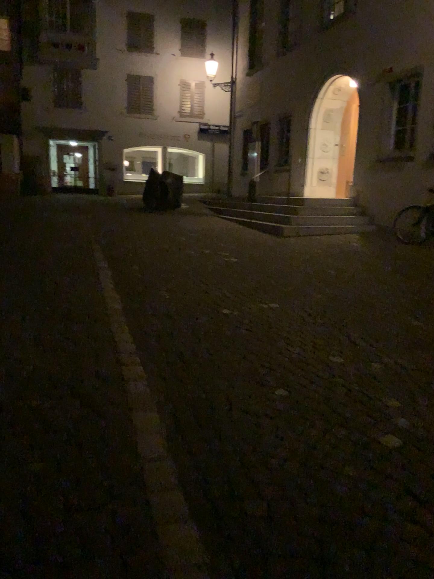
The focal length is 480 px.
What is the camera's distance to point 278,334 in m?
3.93

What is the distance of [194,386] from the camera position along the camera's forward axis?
2988mm

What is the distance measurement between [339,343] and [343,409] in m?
1.09

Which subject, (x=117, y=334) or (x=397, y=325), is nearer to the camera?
(x=117, y=334)

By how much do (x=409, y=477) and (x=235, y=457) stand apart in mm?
782

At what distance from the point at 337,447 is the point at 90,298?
292 cm

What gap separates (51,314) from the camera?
4.10m

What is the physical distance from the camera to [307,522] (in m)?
1.85

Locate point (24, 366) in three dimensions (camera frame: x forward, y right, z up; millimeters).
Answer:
(3045, -1210, -527)

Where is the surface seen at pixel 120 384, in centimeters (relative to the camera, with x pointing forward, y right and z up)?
(291, -58, -61)

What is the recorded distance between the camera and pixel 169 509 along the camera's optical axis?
1.91 metres

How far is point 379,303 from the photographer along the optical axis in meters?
4.91

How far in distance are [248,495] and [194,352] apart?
5.23 ft

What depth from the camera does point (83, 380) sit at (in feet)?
9.61

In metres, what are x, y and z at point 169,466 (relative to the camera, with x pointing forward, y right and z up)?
(2.16, -0.21, -0.82)

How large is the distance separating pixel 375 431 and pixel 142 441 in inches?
47.4

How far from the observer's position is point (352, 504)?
1.93 m

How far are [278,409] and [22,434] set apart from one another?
1.35 meters

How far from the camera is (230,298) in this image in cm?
484
